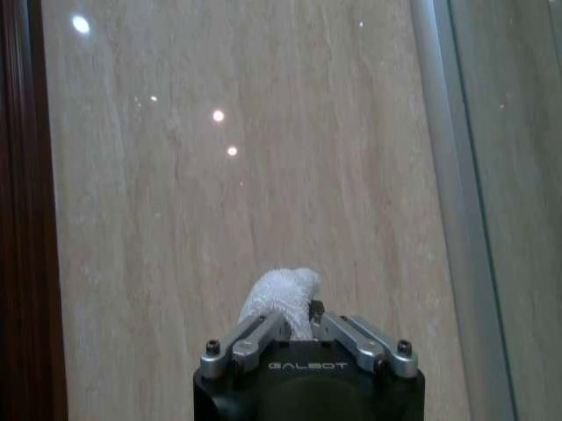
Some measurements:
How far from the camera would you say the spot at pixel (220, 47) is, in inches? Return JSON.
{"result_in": 15.2}
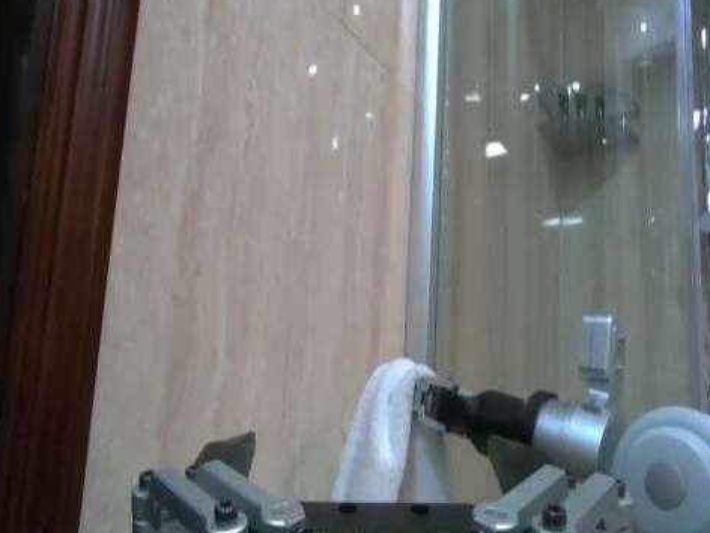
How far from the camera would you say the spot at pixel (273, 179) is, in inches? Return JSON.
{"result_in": 23.2}
